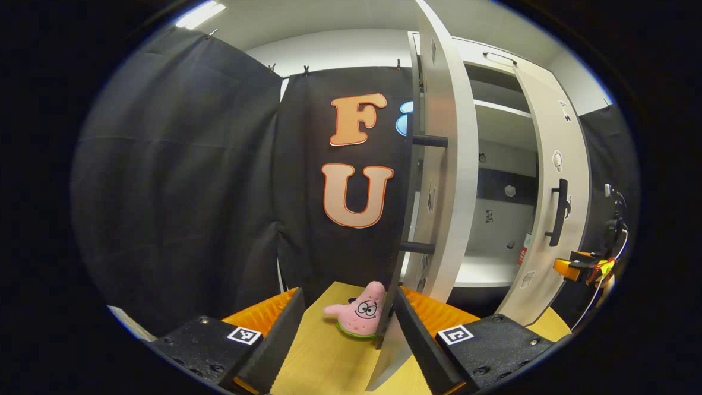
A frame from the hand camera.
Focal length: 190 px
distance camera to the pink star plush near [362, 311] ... 16.7 in
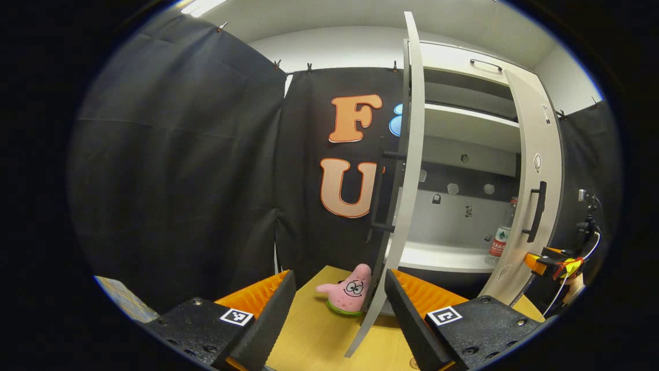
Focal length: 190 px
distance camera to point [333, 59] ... 39.2 in
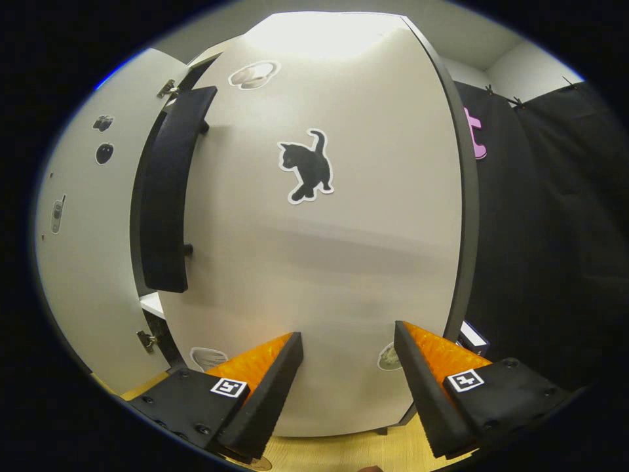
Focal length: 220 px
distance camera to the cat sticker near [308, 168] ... 5.6 in
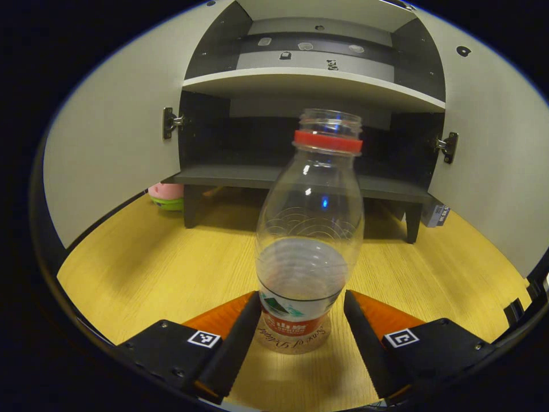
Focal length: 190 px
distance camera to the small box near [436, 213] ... 12.2 in
